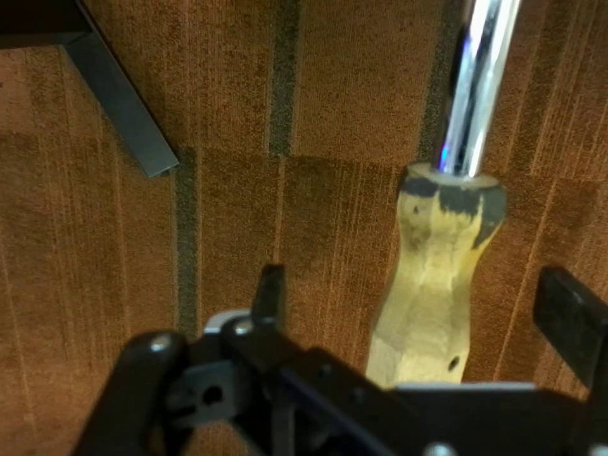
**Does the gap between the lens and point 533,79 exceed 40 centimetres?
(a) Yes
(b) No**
(a) Yes

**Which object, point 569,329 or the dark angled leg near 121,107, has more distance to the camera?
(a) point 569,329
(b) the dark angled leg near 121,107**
(b) the dark angled leg near 121,107

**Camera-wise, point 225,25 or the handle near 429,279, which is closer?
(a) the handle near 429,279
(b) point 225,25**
(a) the handle near 429,279

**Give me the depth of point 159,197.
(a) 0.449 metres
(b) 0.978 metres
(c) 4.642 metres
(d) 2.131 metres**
(b) 0.978 metres

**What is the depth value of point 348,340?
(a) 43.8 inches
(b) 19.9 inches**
(a) 43.8 inches

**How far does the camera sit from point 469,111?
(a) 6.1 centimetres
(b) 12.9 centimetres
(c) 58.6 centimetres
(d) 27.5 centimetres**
(b) 12.9 centimetres

